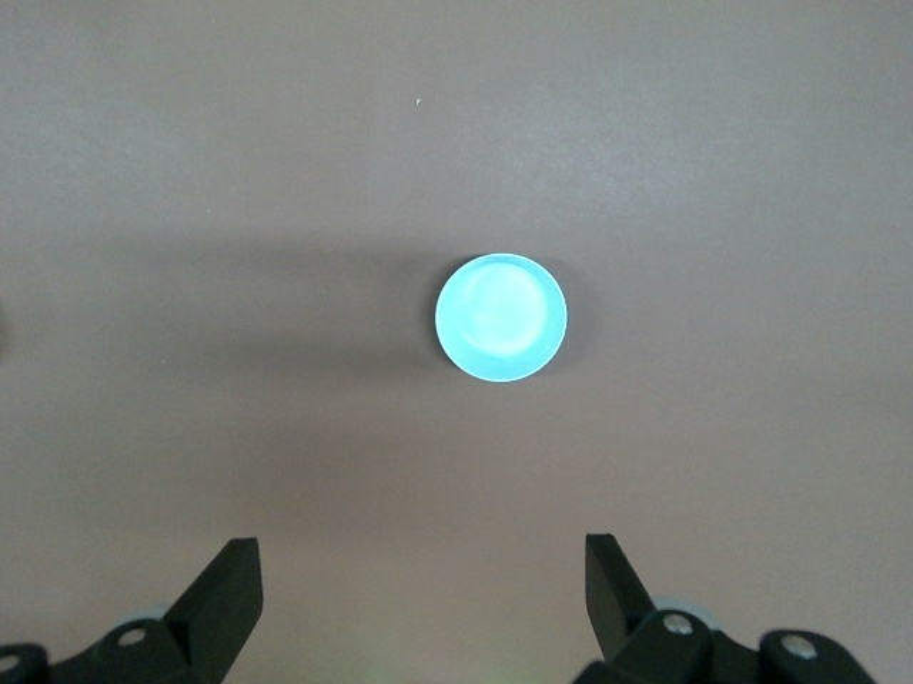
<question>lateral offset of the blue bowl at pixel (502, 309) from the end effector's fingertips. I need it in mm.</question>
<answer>56 millimeters to the right.</answer>
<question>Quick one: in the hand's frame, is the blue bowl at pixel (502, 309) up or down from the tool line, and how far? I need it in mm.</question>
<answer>49 millimeters up.</answer>
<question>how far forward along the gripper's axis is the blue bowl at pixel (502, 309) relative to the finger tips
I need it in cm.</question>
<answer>38.4 centimeters.</answer>
